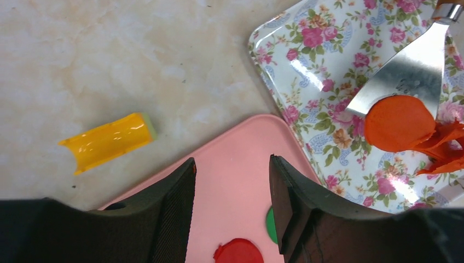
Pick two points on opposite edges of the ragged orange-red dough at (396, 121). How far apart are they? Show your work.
True size ~ 5.6 cm
Opposite edges: (385, 98), (409, 148)
Apparent size = sqrt((409 - 385)**2 + (148 - 98)**2) = 55 px
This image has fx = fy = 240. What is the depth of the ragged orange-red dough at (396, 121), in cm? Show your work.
Distance = focal length * true size / apparent size = 240 * 5.6 / 55 = 24.4 cm
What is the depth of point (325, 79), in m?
0.275
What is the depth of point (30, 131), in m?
0.257
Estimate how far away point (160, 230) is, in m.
0.079
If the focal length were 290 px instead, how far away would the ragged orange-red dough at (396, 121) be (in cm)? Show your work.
Distance = focal length * true size / apparent size = 290 * 5.6 / 55 = 29.5 cm
